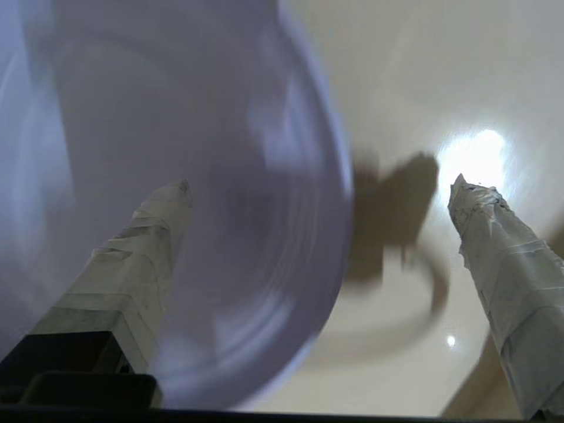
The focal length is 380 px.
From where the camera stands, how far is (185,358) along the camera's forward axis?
0.157 metres

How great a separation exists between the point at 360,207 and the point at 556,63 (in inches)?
3.09

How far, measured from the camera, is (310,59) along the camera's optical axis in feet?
0.414

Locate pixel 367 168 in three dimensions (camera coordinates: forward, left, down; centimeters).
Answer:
(13.6, -3.1, -1.5)

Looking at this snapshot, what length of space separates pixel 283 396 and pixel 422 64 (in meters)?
0.147

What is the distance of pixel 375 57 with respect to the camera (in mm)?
123

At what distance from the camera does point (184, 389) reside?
154 mm

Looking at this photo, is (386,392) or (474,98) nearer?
(474,98)

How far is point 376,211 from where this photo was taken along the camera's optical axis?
141 millimetres

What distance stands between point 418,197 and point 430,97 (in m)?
0.035

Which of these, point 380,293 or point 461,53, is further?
point 380,293

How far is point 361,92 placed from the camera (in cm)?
12.7

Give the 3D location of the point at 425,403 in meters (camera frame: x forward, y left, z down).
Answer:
(0.162, -0.063, 0.084)

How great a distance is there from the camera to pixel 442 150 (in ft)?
0.430

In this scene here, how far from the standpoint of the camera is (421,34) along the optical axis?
120 millimetres

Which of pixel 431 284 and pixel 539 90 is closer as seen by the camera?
pixel 539 90

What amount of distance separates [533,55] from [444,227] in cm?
6.3

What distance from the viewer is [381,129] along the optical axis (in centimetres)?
13.0

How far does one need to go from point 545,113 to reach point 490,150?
2.0 cm

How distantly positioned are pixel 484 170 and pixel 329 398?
0.115m

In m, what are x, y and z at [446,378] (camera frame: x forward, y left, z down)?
(0.157, -0.069, 0.070)
